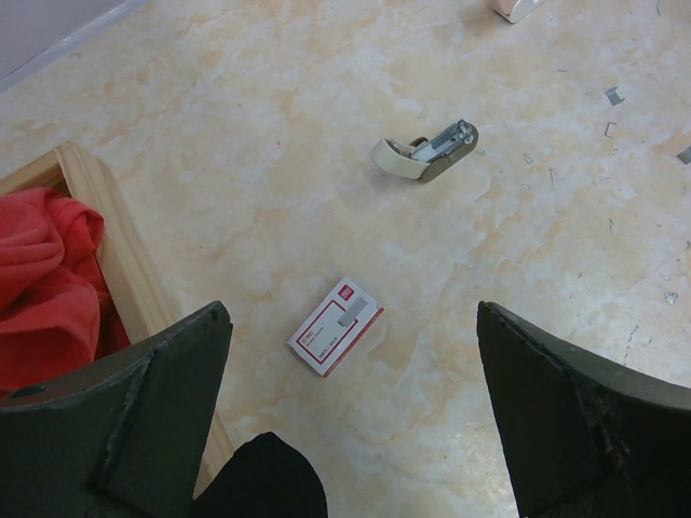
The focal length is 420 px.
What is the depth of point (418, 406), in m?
0.303
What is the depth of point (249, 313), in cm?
34.2
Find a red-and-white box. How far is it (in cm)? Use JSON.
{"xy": [347, 313], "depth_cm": 31.9}
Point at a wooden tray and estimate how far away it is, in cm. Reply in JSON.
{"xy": [68, 169], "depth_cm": 34.5}
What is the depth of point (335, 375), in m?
0.318
